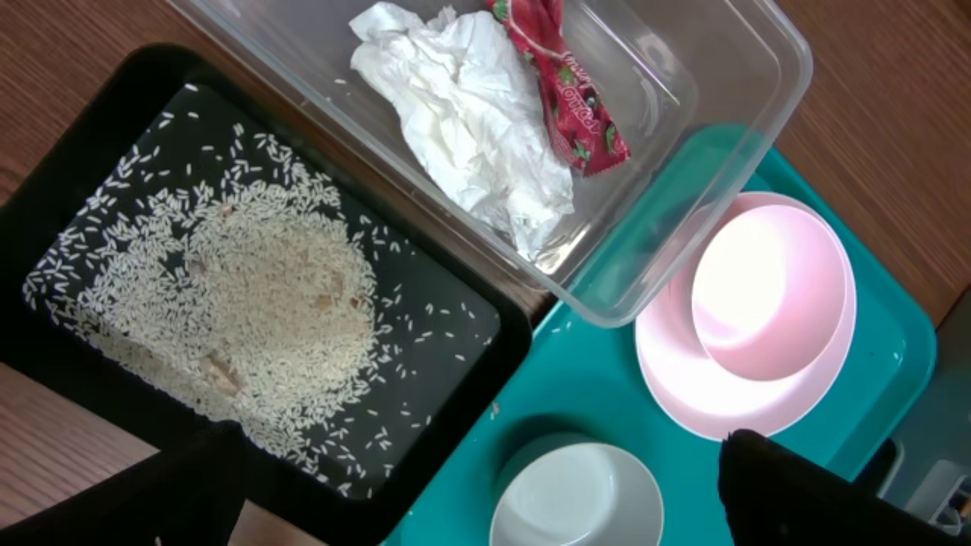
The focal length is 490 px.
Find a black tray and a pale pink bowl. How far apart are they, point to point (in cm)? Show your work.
Black tray: at (41, 351), depth: about 28.5 cm
Pale pink bowl: at (766, 287), depth: about 37.9 cm
Offset in the image plane: about 47.8 cm
Depth offset = 37.9 - 28.5 = 9.4 cm
Distance = sqrt(offset in the image plane^2 + depth offset^2) = sqrt(47.8^2 + 9.4^2) = 48.7 cm
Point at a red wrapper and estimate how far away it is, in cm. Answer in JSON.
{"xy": [584, 135], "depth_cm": 28.8}
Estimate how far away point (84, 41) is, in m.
0.278
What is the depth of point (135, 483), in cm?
6.8
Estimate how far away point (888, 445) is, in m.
0.405
